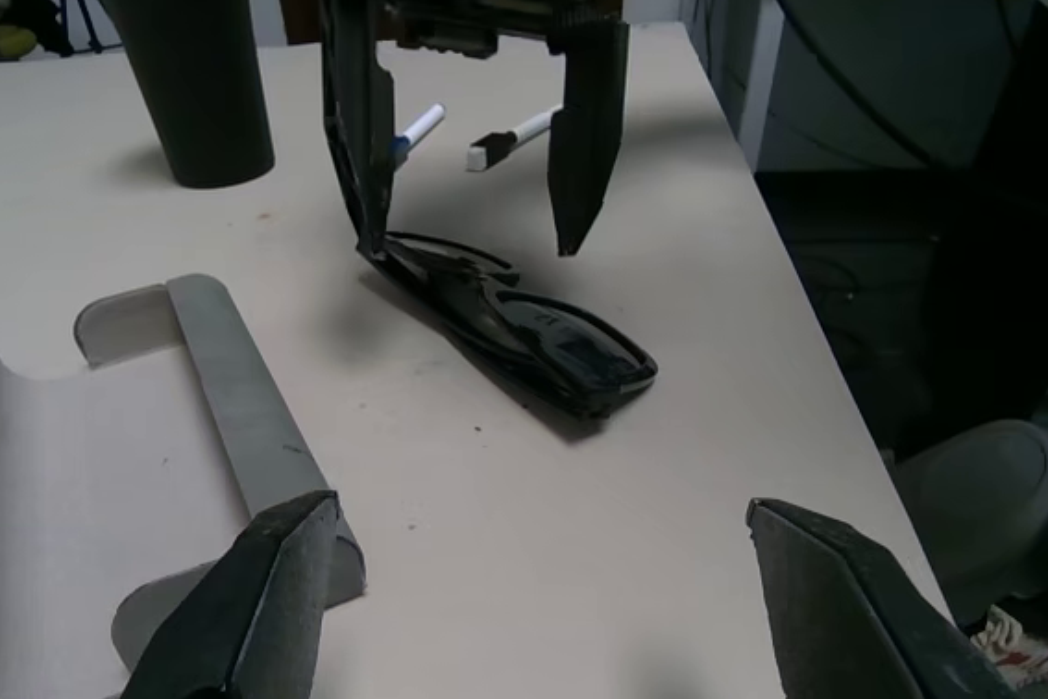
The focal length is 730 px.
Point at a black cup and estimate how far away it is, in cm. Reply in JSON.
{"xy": [189, 45], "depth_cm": 36.0}
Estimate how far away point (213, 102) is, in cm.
38.2
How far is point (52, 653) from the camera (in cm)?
16.9
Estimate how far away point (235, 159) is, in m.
0.41
